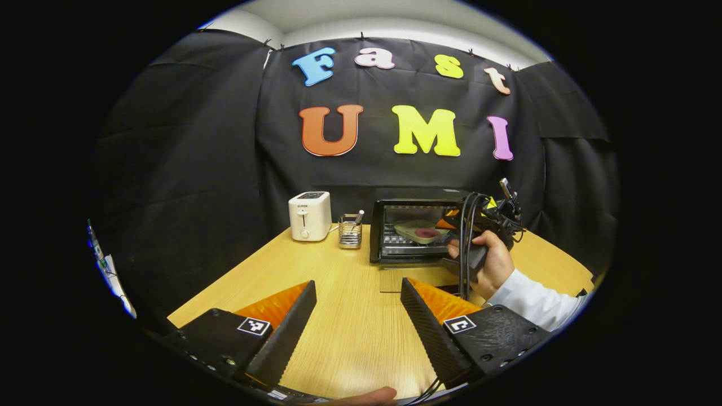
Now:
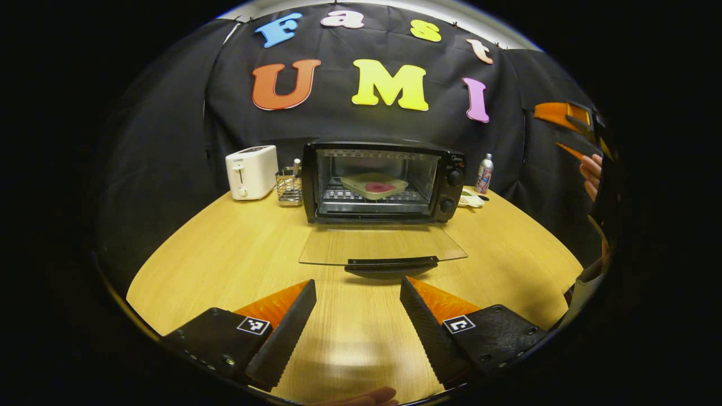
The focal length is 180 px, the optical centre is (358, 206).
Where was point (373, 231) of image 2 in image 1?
[424, 269]
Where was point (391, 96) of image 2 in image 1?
[427, 143]
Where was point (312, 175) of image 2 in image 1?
[379, 226]
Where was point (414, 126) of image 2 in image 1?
[449, 171]
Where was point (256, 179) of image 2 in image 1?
[318, 223]
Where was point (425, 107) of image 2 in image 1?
[457, 152]
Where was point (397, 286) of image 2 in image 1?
hidden
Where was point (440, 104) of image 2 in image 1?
[470, 146]
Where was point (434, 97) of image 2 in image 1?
[464, 141]
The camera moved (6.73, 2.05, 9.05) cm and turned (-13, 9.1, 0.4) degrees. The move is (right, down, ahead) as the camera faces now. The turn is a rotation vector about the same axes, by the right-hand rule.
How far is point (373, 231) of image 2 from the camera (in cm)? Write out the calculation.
In image 1: (424, 269)
Lens distortion: too large to triangulate
Depth ≈ 36.8 cm
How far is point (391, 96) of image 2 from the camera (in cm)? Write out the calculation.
In image 1: (427, 143)
Lens distortion: too large to triangulate
Depth ≈ 59.1 cm
